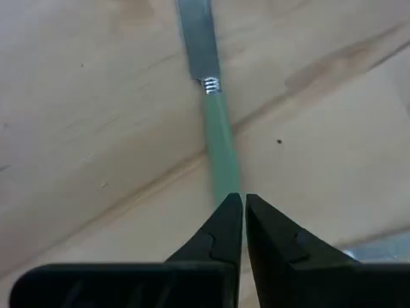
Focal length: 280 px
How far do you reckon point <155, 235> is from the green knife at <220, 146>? 7.1 cm
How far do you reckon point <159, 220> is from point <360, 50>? 16.9 cm
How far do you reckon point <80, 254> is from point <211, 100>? 12.7 cm
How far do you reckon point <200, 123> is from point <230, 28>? 6.0 cm
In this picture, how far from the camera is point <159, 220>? 17.8 cm
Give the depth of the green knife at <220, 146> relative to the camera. 17.1 cm
